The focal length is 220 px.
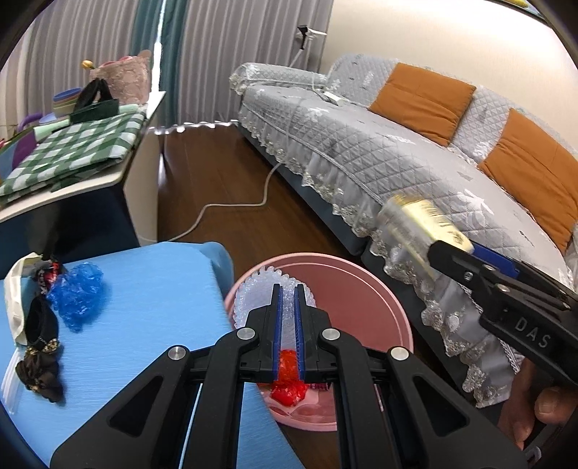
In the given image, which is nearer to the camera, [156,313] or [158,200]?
[156,313]

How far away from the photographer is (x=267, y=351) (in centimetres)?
7.3

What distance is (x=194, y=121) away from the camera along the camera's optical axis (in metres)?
1.709

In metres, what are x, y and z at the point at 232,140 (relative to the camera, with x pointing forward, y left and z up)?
(1.479, 0.417, 0.690)

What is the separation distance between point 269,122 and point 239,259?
71.3 centimetres

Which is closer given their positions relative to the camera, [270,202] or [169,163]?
[270,202]

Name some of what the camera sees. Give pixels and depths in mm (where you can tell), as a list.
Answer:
- blue-topped table (152, 307): 188 mm
- white cable (238, 205)
- cluttered side table (72, 152)
- clear bubble-wrap sheet (253, 296)
- pink bin (365, 285): 327 mm

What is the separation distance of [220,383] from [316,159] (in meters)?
0.738

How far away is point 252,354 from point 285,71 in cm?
173.7

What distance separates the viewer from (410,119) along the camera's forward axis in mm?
839

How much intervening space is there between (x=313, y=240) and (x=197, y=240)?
39.8 centimetres

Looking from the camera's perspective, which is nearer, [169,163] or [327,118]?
[327,118]

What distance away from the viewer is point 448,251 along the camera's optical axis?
0.111m

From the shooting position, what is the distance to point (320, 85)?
1447 mm

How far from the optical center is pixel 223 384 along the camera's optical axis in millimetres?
53

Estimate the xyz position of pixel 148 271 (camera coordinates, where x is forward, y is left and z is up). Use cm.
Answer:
(21.9, 16.3, -4.2)

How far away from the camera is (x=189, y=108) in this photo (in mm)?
1604

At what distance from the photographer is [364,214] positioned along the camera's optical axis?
1.869 feet
